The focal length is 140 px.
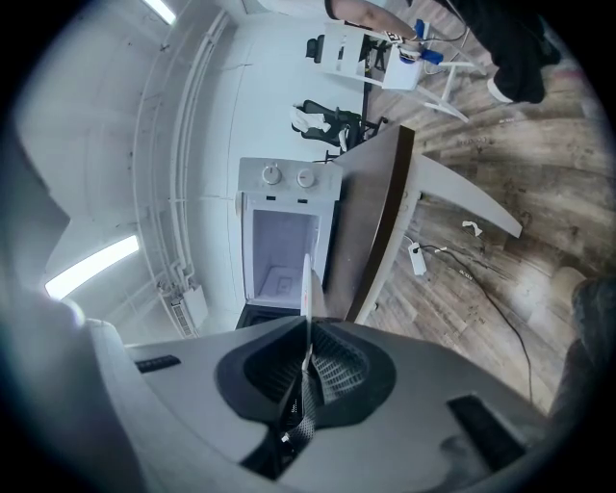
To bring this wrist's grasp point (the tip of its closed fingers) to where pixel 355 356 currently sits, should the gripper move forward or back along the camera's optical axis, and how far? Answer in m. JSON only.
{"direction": "back", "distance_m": 0.049}

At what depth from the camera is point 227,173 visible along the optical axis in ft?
6.68

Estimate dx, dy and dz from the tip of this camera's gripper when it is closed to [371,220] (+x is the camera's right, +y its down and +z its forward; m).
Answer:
(0.097, -0.086, 0.093)

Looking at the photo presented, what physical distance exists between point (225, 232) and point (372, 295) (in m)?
2.66

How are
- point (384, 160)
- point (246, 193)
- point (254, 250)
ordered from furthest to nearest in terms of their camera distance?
point (254, 250), point (246, 193), point (384, 160)

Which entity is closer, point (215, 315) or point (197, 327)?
point (197, 327)

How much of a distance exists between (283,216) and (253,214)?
25.5 cm

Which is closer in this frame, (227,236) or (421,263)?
(421,263)

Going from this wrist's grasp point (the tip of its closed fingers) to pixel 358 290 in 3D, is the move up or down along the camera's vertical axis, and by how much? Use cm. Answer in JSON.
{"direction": "down", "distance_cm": 2.5}

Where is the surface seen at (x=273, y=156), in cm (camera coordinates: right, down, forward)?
(-53.3, -131.4, 200.1)

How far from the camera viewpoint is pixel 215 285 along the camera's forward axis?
106.70 inches

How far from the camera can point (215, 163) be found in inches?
76.74

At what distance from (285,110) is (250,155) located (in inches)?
34.87

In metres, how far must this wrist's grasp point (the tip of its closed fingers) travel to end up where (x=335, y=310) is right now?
0.25

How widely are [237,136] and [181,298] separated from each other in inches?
117.12

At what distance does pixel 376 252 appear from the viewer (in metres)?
0.19

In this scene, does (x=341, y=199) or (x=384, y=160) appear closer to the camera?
(x=384, y=160)

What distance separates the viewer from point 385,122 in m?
1.27

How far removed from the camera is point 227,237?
7.871 ft

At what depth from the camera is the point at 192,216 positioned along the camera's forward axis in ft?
7.21

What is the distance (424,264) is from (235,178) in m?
2.60

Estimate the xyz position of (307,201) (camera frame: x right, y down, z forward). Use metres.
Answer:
(-0.003, -0.101, 0.350)

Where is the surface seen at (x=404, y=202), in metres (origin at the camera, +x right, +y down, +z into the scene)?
(0.146, -0.061, 0.194)

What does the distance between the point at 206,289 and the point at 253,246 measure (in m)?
3.31

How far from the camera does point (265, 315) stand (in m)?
0.39

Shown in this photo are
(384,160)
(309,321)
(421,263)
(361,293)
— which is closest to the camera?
(309,321)

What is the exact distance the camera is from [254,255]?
0.40m
